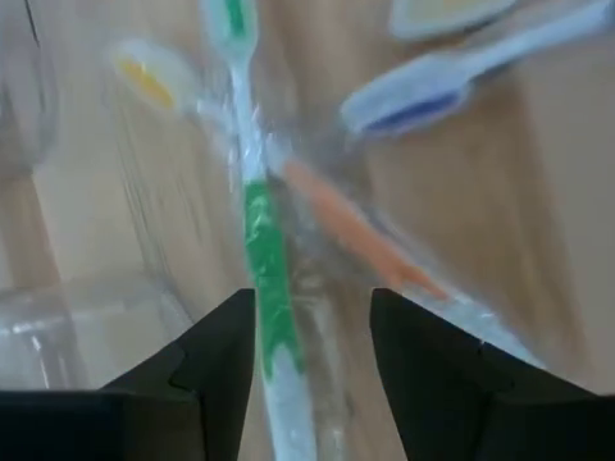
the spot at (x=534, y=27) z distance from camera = 4.0 in
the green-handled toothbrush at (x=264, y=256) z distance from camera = 4.8 in
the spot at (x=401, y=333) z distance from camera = 3.4 in
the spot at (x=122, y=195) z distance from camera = 5.9 in
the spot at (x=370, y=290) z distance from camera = 4.9 in
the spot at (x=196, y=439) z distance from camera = 2.1 in
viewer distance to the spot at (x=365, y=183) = 4.8 in
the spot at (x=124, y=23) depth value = 5.6 in
